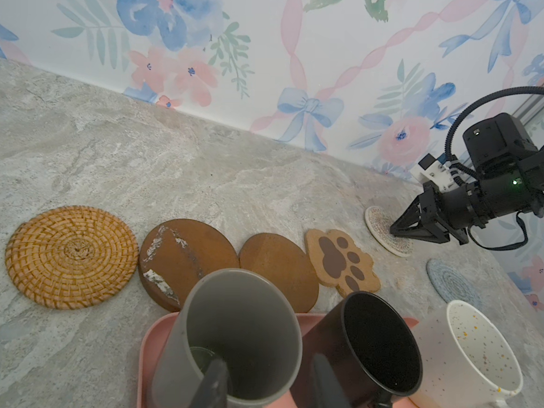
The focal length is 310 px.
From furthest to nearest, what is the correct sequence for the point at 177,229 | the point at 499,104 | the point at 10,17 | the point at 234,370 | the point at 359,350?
the point at 499,104, the point at 10,17, the point at 177,229, the point at 359,350, the point at 234,370

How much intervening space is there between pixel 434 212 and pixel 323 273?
7.84 inches

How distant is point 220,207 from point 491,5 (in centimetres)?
59.9

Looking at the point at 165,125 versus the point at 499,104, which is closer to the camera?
the point at 165,125

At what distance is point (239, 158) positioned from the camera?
1.716ft

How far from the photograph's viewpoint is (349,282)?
439 millimetres

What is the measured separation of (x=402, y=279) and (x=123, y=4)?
22.41 inches

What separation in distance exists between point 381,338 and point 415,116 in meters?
0.549

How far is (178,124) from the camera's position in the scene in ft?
1.659

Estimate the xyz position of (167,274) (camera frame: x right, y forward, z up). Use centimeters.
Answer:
(-10.5, 31.3, -6.6)

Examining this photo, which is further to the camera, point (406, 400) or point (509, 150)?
point (509, 150)

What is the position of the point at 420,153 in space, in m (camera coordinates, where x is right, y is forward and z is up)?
(0.372, 0.793, 0.117)

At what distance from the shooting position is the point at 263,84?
0.570m

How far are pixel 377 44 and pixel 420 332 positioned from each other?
46.1cm

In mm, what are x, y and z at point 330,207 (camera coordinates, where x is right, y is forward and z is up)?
(102, 552, -6)

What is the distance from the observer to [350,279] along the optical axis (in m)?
0.443

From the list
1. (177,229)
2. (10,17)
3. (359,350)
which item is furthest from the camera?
(10,17)

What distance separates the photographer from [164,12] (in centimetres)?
45.6

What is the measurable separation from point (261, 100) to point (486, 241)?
25.93 inches

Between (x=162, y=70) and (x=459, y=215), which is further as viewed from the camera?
(x=162, y=70)

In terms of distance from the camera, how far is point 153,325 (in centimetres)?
27.1

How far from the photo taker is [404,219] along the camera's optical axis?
551 millimetres

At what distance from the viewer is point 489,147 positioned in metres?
0.456
